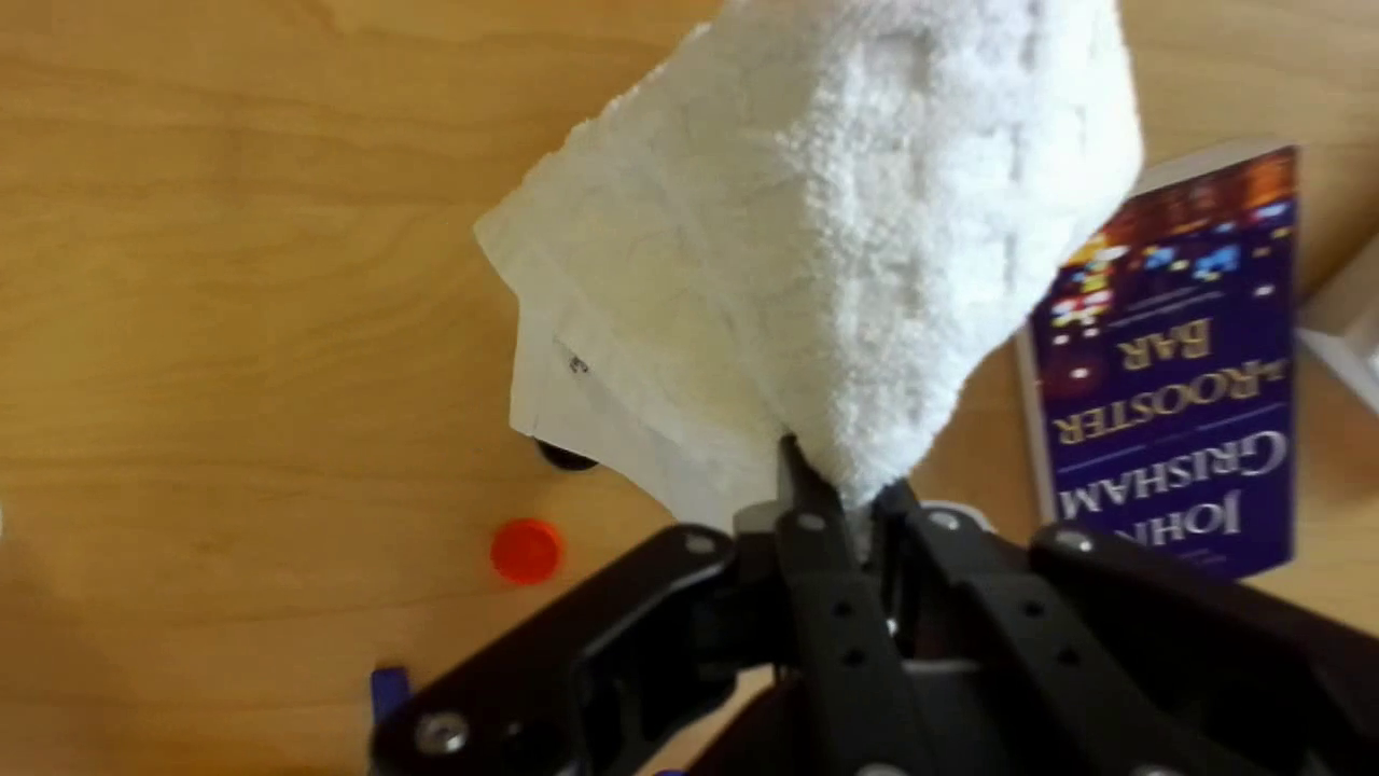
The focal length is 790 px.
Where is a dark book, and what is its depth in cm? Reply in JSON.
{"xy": [1174, 378], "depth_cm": 34.7}
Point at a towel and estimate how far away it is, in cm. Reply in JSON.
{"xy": [862, 217], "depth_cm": 13.5}
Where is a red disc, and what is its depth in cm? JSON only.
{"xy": [527, 550], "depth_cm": 36.7}
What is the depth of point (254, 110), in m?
0.293
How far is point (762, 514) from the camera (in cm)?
14.2
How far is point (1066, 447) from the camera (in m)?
0.357
